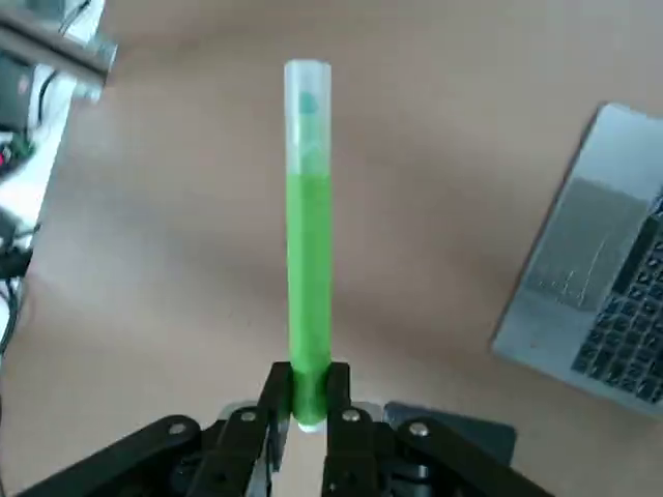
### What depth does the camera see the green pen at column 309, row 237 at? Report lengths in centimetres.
~13.1 centimetres

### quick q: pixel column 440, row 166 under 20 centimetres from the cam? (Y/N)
N

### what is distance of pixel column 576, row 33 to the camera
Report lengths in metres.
~0.431 metres

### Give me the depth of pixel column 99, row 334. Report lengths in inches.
~21.7 inches

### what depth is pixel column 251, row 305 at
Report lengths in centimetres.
~51.6 centimetres

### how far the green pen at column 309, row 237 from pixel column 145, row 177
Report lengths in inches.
~18.1 inches

